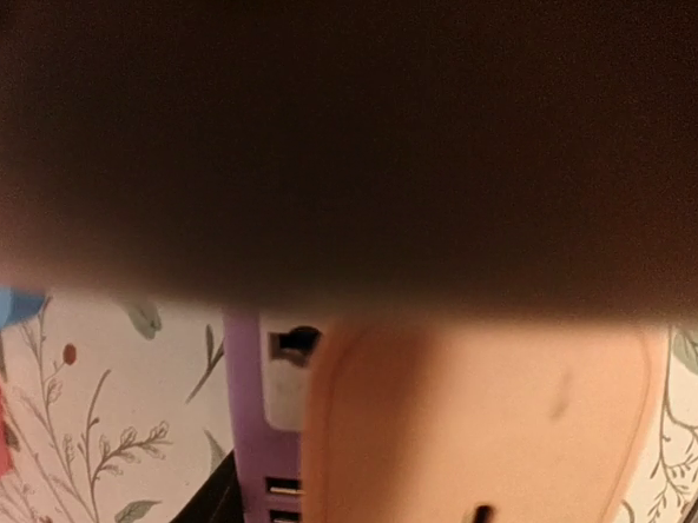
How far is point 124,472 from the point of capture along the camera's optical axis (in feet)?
0.364

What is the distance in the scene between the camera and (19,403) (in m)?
0.111

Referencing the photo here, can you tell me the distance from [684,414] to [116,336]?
0.186 metres

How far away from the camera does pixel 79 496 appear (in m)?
0.115

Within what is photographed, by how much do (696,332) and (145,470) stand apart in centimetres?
18.5

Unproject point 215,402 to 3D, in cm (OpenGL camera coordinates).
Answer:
(-3.8, -4.0, -10.4)

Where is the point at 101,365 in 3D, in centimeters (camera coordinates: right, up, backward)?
(-7.6, -3.2, -10.6)

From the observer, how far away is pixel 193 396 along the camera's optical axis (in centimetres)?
10.5

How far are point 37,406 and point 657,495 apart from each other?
9.14 inches

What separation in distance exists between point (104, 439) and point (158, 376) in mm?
39

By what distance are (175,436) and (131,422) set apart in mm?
16

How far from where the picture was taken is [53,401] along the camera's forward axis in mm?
109

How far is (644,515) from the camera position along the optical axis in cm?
10.4

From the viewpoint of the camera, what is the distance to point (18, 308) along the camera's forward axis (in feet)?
0.301

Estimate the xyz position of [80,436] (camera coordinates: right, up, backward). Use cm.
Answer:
(-9.4, -6.1, -11.0)

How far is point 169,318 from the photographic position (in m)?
0.102

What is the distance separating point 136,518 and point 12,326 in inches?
3.26

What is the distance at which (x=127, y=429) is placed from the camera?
0.108 metres
